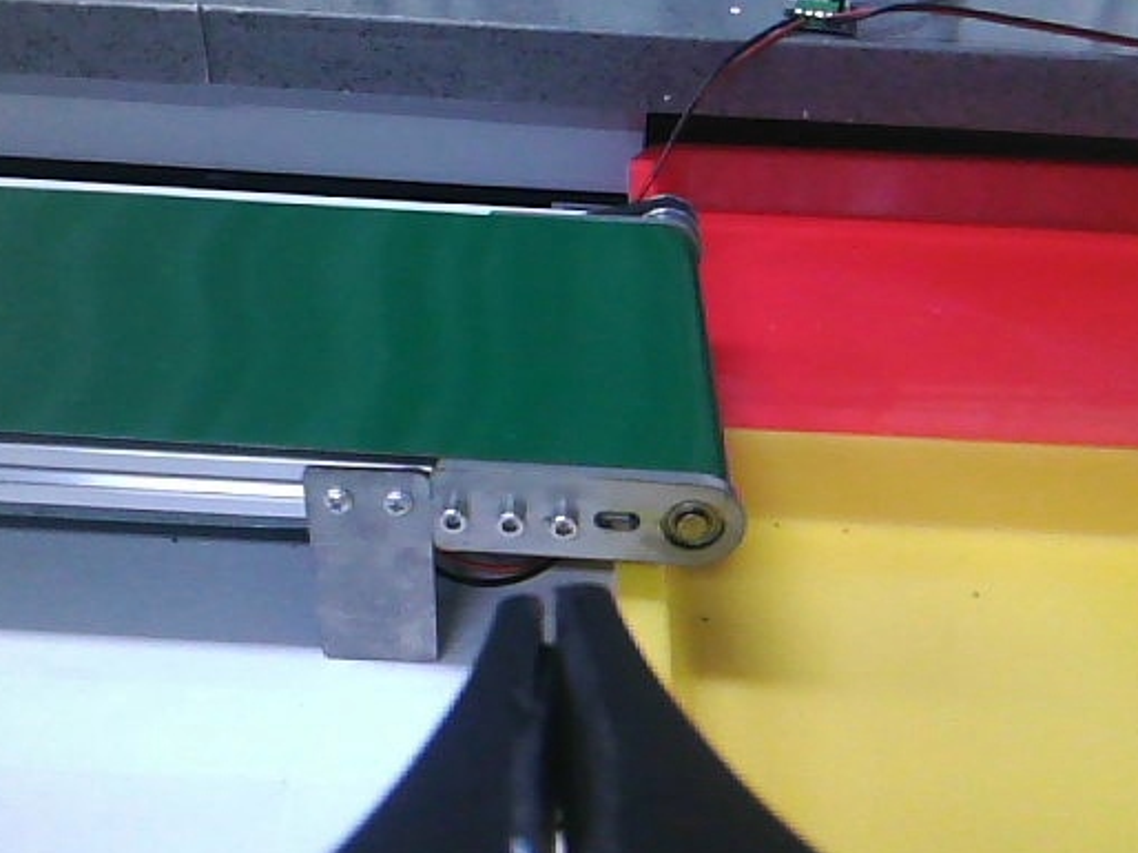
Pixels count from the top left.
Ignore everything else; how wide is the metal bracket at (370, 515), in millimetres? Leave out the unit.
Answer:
33
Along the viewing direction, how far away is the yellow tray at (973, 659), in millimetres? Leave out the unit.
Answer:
319
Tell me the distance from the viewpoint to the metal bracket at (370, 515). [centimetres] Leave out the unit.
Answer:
29.1
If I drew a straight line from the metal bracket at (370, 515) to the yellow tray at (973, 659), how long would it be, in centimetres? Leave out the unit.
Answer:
18.0
